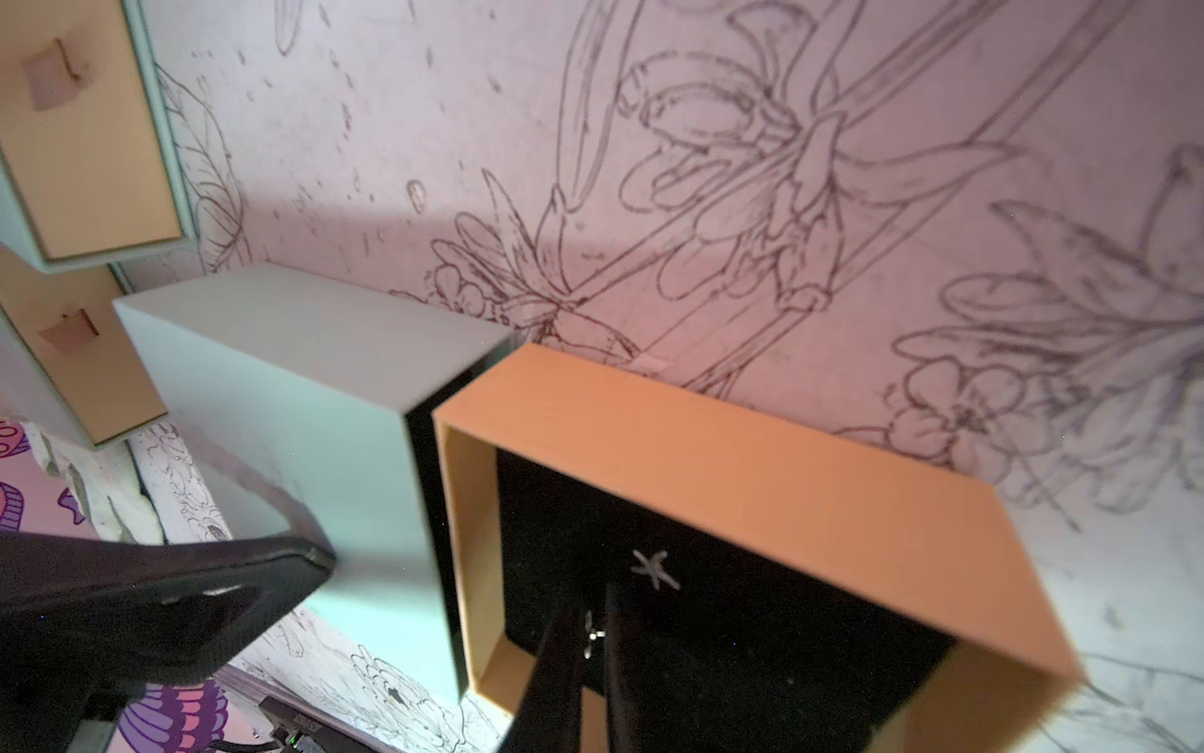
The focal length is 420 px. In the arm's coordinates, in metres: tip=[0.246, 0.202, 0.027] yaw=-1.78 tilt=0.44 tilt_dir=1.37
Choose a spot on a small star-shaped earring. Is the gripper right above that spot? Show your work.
Small star-shaped earring: pixel (649, 568)
Where the gripper would land: (594, 609)
Offset right in the image: about 0.012 m
Offset up in the image: about 0.018 m
Image right, in the arm's axes = (cos(yaw), sin(yaw)) = (cos(-1.78), sin(-1.78)) = (-0.208, -0.978)
Image up, in the arm's axes = (-sin(yaw), cos(yaw)) = (0.978, -0.208)
Move = offset right * image right + offset up * image up = 0.012 * (-0.208, -0.978) + 0.018 * (0.978, -0.208) = (0.015, -0.015) m
Goal = tip + move = (0.246, 0.202) + (0.015, -0.015) = (0.261, 0.187) m
Length of the move = sqrt(0.015^2 + (-0.015)^2) = 0.021 m
Lined up (within 0.02 m)? 0.021 >= 0.02, so no
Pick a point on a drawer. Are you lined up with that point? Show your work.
Drawer: pixel (94, 199)
Where the gripper would land: (594, 609)
Offset right in the image: about -0.150 m
Offset up in the image: about 0.074 m
Image right, in the arm's axes = (cos(yaw), sin(yaw)) = (cos(-1.78), sin(-1.78)) = (-0.208, -0.978)
Image up, in the arm's axes = (-sin(yaw), cos(yaw)) = (0.978, -0.208)
Move = offset right * image right + offset up * image up = -0.150 * (-0.208, -0.978) + 0.074 * (0.978, -0.208) = (0.104, 0.131) m
Goal = tip + move = (0.246, 0.202) + (0.104, 0.131) = (0.350, 0.333) m
Length of the move = sqrt(0.104^2 + 0.131^2) = 0.167 m
Lined up (within 0.02 m)? 0.167 >= 0.02, so no
